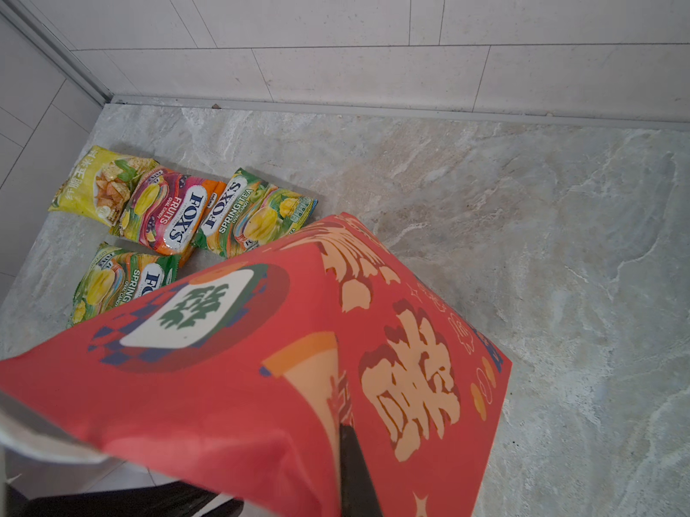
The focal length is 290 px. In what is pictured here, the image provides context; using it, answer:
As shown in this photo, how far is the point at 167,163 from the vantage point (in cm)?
51.5

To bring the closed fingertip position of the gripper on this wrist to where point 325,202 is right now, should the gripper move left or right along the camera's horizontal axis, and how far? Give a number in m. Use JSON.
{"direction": "left", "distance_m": 0.027}

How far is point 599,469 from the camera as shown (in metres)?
0.274

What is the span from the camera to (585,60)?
35.9 centimetres

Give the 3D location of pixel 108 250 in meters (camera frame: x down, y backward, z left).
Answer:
(-0.012, -0.439, 0.365)

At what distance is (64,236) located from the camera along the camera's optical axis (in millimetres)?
508

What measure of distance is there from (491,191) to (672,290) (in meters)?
0.204

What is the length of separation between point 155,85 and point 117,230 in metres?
0.294

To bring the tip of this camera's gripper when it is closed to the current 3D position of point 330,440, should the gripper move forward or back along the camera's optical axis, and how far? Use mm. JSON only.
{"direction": "back", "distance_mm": 19}

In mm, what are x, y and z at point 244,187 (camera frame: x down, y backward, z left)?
(-95, -424, 147)

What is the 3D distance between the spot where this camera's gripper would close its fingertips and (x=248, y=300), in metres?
0.053

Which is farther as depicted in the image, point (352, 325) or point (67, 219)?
point (67, 219)

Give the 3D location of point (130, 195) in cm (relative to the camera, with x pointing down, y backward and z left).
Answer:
(-9.4, -46.7, 34.8)

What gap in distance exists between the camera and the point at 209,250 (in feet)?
1.440

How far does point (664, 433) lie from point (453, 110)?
16.83 inches

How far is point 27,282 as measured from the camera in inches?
19.33

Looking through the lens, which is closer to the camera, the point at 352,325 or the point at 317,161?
the point at 352,325

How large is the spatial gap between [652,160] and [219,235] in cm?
54.7

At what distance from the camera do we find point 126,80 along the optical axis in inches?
22.76

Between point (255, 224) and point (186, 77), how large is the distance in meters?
0.341

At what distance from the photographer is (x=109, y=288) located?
0.410 meters

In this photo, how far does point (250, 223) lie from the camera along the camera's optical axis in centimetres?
39.4

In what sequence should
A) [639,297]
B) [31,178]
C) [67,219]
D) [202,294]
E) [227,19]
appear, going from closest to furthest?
[202,294], [639,297], [227,19], [67,219], [31,178]

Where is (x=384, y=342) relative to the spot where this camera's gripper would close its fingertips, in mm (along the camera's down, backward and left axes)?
(-22, -31, -19)

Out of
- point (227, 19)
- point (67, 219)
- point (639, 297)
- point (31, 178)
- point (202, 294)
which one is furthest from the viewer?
point (31, 178)

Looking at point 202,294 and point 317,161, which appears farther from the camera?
point 317,161

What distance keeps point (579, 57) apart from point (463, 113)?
5.09 inches
